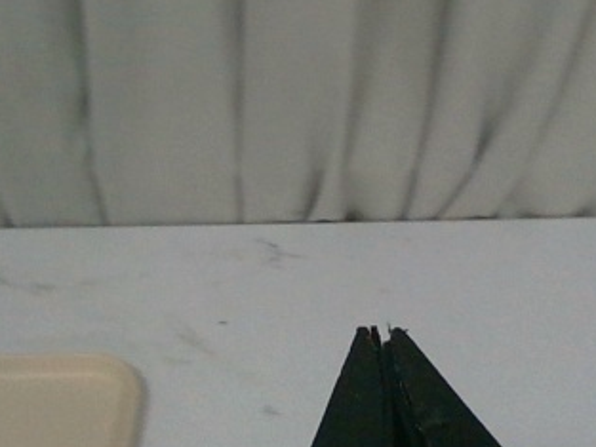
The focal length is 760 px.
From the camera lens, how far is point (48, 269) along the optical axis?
545 millimetres

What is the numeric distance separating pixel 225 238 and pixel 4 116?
0.597ft

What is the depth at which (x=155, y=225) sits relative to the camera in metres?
0.583

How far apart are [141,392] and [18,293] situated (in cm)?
13.3

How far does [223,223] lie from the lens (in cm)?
58.8

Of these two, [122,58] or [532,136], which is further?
[532,136]

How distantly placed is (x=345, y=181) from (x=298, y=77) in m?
0.111

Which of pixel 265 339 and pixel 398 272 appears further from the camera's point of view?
pixel 398 272

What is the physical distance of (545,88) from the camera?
49.0cm

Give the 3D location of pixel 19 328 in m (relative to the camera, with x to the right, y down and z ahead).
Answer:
(-0.180, 0.068, 0.494)

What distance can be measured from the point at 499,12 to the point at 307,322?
0.230m

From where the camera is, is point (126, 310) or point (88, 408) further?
point (126, 310)

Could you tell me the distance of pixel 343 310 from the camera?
20.18 inches

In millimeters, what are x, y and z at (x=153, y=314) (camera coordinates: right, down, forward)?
(-96, 60, 507)

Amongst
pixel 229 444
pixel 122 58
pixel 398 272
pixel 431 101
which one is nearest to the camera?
pixel 229 444

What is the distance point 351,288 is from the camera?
1.742 ft

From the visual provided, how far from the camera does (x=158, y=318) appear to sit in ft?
1.651

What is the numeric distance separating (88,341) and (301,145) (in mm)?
191

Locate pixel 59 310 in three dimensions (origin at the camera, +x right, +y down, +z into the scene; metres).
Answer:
(-0.159, 0.058, 0.508)

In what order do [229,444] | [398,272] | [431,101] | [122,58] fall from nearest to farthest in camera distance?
[229,444] < [122,58] < [431,101] < [398,272]

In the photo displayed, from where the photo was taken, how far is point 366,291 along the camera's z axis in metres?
0.527

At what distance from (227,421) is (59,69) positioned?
0.782ft

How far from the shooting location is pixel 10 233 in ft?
1.900
